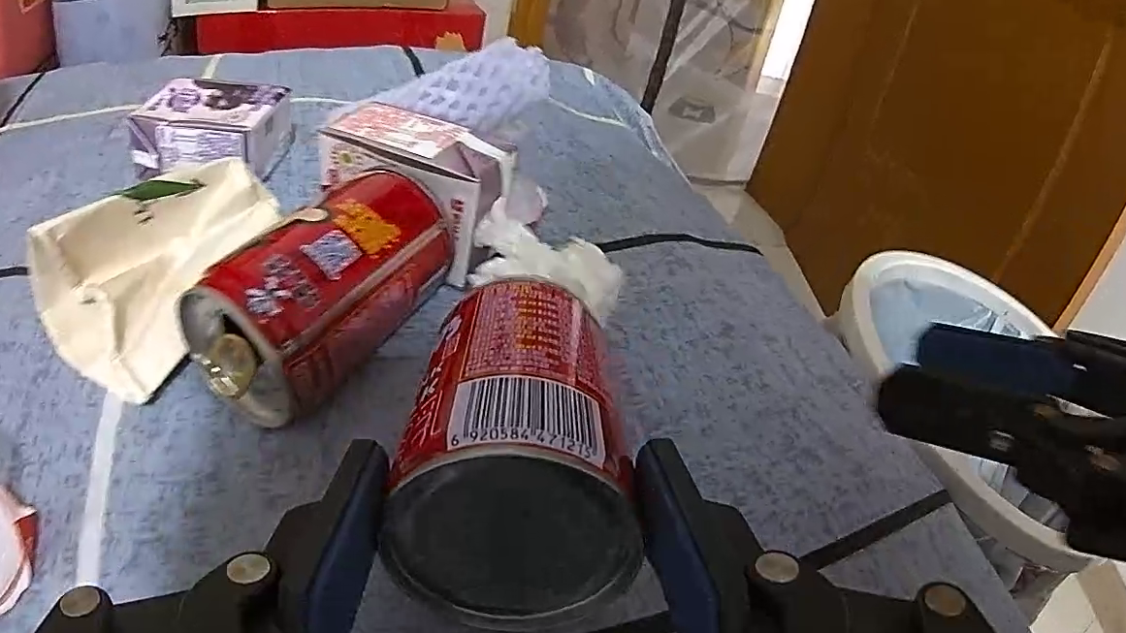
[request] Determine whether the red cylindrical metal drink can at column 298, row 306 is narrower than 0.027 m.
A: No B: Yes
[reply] A
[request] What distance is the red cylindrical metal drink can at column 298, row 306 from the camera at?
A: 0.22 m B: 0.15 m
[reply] B
